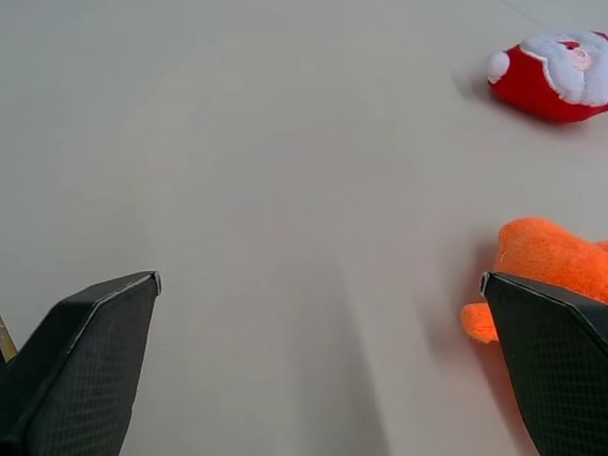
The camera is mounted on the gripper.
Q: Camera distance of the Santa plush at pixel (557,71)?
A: I'd say 246 mm.
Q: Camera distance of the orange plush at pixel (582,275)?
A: I'd say 155 mm.
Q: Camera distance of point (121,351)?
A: I'd say 79 mm.
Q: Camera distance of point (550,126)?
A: I'd say 274 mm.
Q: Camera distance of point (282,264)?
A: I'd say 175 mm.
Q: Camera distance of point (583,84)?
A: I'd say 247 mm.
